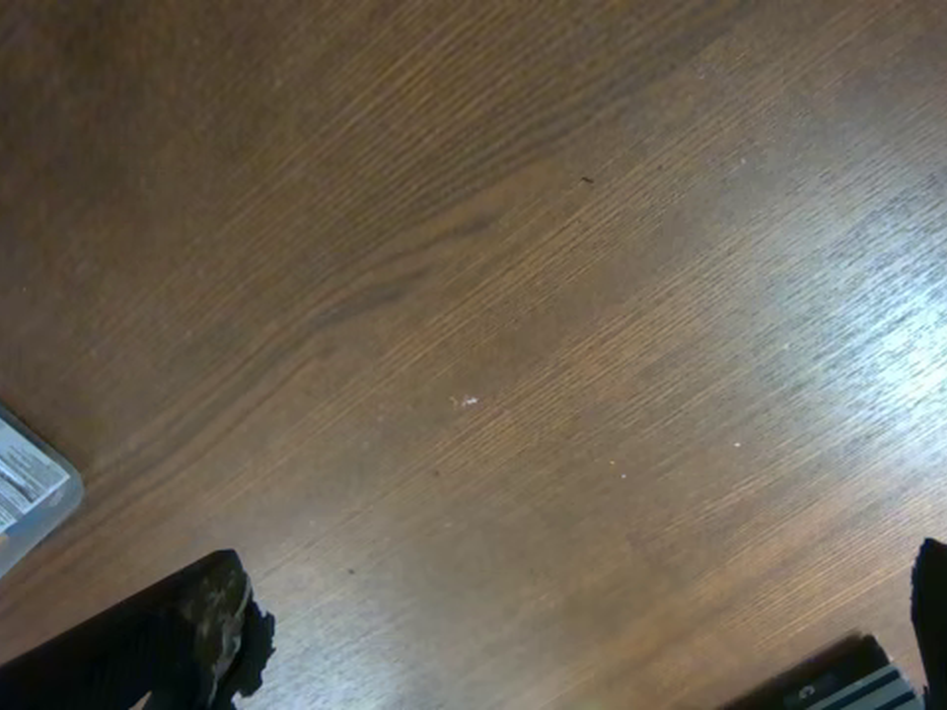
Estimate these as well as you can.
What's the sideways correction so the jaws line up with the container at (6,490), in m? Digits only. Positive means right.
Answer: -0.243
How far is the container from where the picture was taken, in m? Digits only.
Answer: 0.279
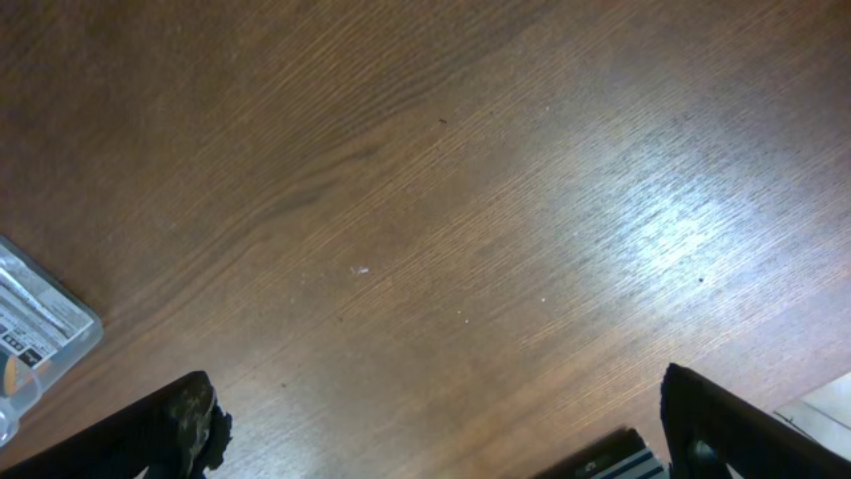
What's the sideways correction so the jaws line up with the container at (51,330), in m? Digits only. Count right as positive.
Answer: -0.243
How far is the container from where the picture was taken, in m? Digits only.
Answer: 0.279
